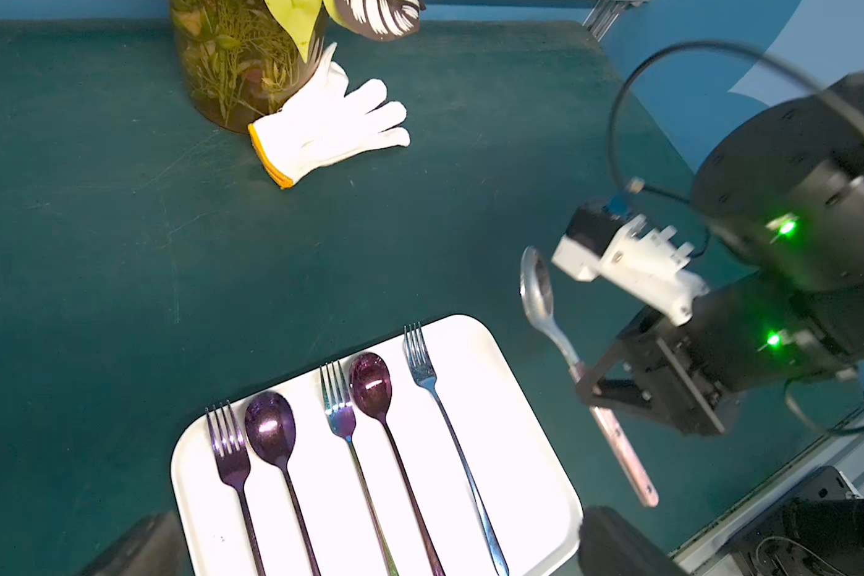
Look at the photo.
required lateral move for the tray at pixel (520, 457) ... Right
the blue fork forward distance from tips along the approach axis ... 25 cm
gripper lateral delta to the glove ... Left 6 cm
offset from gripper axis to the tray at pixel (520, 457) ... Right 13 cm / down 22 cm
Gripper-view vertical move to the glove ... Up
